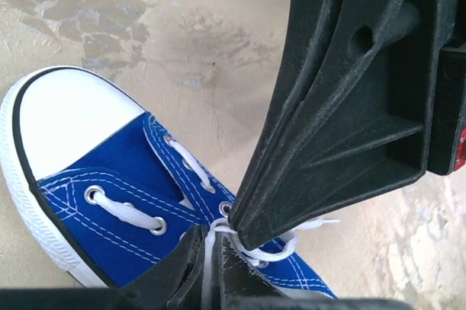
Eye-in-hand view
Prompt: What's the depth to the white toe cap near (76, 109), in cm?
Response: 16.4 cm

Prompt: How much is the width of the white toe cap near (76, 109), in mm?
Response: 55 mm

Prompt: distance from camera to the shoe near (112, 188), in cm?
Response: 16.0 cm

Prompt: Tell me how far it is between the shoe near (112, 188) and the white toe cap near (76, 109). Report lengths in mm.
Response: 45 mm

